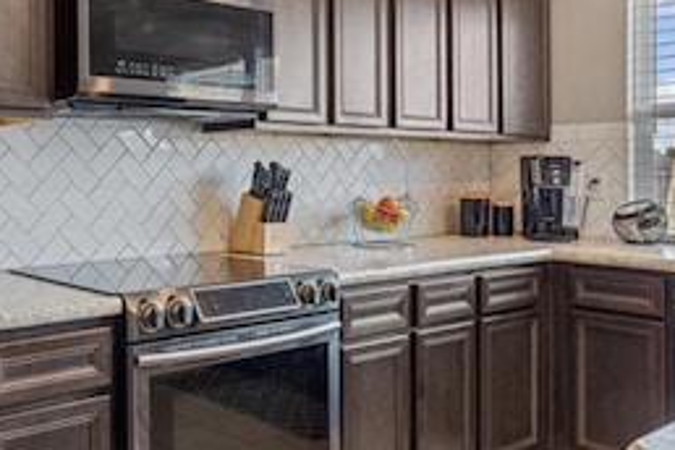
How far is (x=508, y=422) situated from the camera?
3685 mm

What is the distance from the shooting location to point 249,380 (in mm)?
2462

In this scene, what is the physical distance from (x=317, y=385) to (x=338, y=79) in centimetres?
130

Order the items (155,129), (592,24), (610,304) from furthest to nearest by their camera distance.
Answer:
(592,24) > (610,304) > (155,129)

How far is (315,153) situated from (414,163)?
2.39ft

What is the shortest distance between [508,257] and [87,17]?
2.06 meters

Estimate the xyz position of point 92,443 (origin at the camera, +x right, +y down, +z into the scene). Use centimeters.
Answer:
(-65, 58, 211)

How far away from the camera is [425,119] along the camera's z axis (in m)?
3.80

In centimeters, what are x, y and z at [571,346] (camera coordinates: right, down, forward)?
(95, 49, 379)

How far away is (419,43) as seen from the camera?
376cm

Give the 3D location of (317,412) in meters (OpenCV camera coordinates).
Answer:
(-0.08, 0.60, 2.73)

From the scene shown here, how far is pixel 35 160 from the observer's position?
2.64m

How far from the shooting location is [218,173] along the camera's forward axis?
3.33m

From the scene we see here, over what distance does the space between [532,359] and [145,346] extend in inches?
83.0

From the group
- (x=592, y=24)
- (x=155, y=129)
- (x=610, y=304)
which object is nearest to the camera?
(x=155, y=129)

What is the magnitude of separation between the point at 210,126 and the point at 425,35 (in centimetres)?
119

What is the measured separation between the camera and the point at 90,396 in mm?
2094

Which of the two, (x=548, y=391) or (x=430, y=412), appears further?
(x=548, y=391)

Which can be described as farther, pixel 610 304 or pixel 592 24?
pixel 592 24

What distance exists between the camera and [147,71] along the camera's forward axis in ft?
7.89

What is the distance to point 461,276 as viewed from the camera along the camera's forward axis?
11.0 feet

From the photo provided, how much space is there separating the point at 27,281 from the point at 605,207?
122 inches

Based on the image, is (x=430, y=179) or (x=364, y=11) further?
(x=430, y=179)
